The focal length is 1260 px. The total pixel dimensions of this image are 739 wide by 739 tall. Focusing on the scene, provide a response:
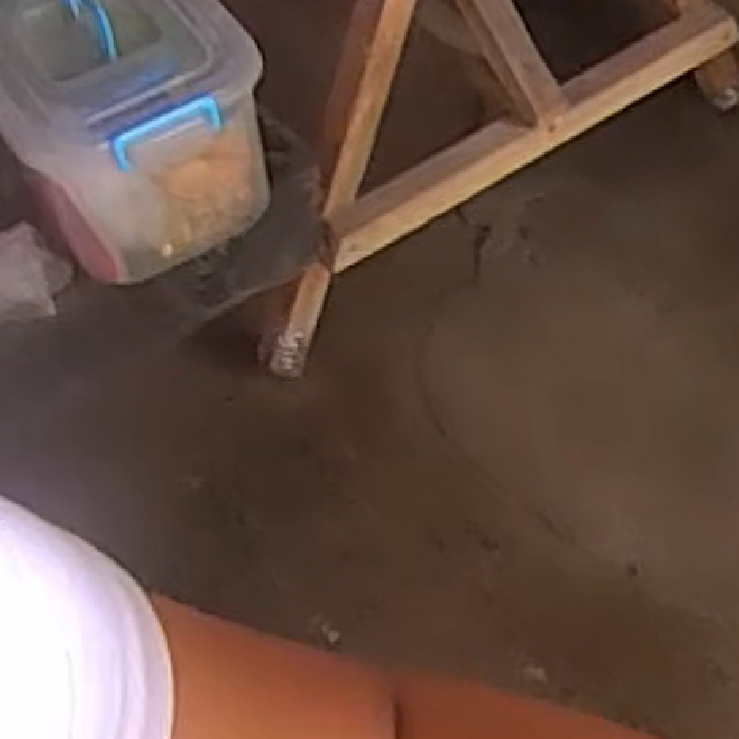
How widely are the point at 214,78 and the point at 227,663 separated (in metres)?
0.856

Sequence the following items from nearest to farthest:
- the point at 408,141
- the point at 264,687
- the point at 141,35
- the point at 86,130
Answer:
1. the point at 264,687
2. the point at 86,130
3. the point at 141,35
4. the point at 408,141

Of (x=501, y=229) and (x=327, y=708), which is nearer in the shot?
(x=327, y=708)

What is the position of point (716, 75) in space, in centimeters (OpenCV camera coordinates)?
(48.8, -41.5, 176.2)

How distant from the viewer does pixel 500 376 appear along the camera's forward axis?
1566 mm

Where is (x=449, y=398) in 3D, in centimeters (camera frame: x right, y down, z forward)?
(10.1, 3.7, 158.7)

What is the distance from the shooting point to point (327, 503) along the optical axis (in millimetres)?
1613

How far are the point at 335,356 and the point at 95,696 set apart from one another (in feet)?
4.556

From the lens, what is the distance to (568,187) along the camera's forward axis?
179.0 cm

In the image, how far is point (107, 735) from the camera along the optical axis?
273 mm

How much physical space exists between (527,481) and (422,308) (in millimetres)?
263

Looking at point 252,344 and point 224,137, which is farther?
point 252,344

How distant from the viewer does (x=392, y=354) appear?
1626 millimetres

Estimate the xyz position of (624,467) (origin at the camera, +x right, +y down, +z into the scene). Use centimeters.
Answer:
(30.4, 11.6, 150.0)

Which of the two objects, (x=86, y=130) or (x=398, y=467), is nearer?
(x=86, y=130)

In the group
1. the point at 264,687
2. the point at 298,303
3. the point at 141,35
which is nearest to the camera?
the point at 264,687

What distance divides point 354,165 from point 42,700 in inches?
45.38

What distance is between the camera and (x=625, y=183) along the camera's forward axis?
177.7 centimetres

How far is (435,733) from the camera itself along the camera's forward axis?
0.378 m

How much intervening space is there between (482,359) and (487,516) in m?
0.196

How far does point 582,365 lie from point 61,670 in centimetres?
133.1

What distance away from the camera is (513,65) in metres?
1.521

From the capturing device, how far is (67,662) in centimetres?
26.5
